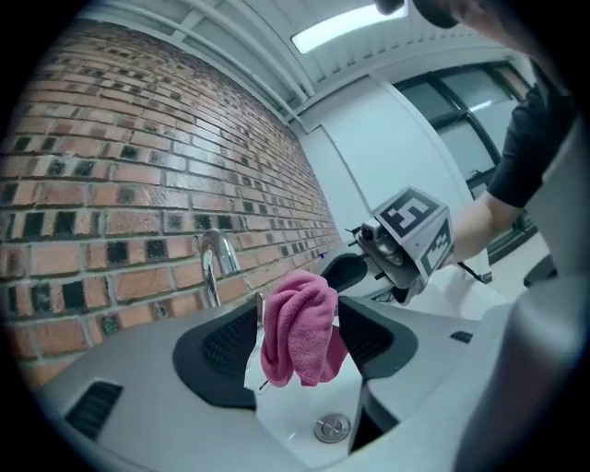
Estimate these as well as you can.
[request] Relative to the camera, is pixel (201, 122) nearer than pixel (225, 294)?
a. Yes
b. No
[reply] b
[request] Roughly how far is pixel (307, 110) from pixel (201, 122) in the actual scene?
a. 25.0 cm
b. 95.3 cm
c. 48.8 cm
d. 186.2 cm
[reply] d
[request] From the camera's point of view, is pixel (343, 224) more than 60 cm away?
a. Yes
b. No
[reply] a
